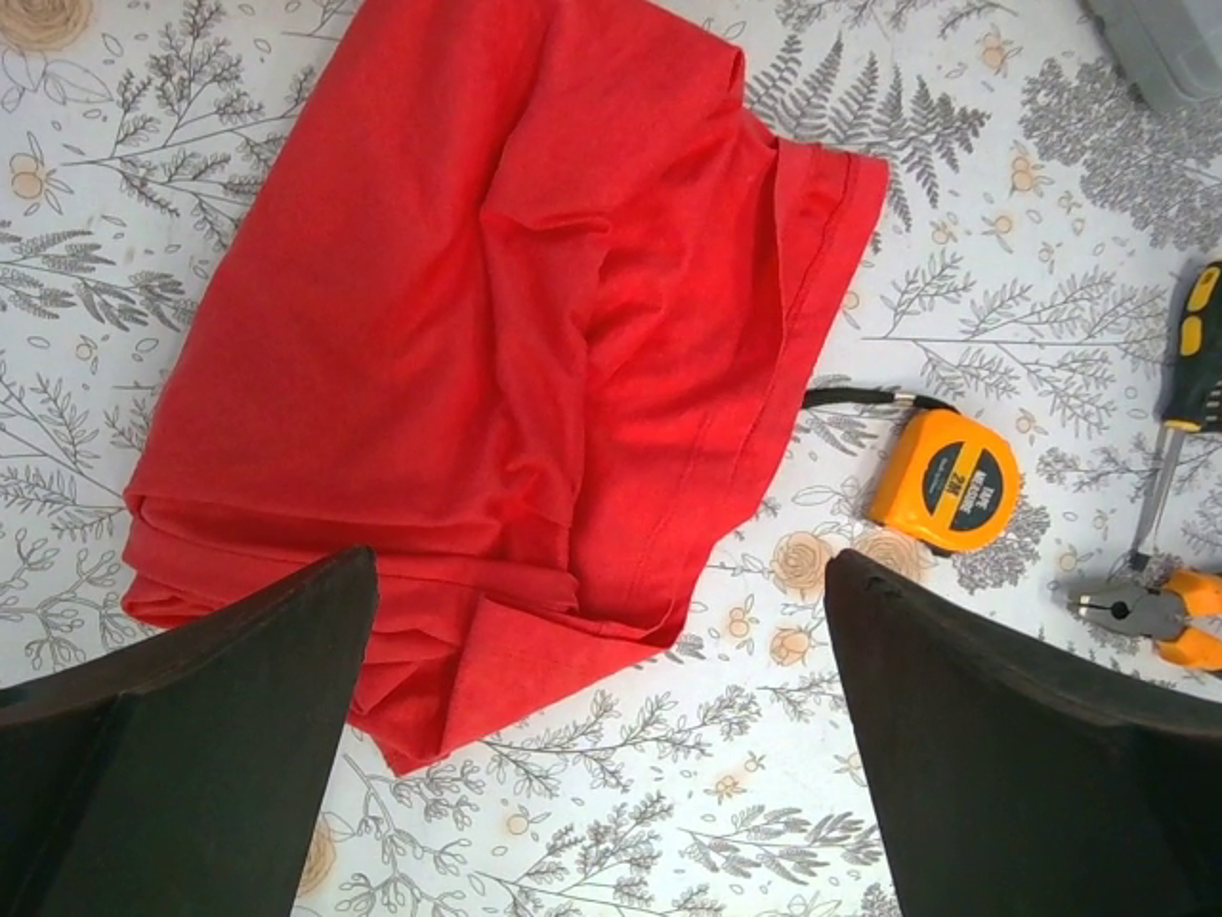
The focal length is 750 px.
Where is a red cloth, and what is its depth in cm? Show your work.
Position in the image: (506, 335)
Opposite edges: (241, 233), (752, 510)
Span in pixels = sqrt((752 - 241)^2 + (510 - 233)^2) = 581 px
True span: about 23.1 cm
Depth = focal length * true span / span in pixels = 750 * 23.1 / 581 = 29.8 cm
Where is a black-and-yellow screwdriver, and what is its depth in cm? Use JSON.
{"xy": [1194, 405], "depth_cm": 35.6}
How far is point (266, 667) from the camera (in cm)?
10.2
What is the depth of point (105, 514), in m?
0.293
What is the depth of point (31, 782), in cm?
6.1
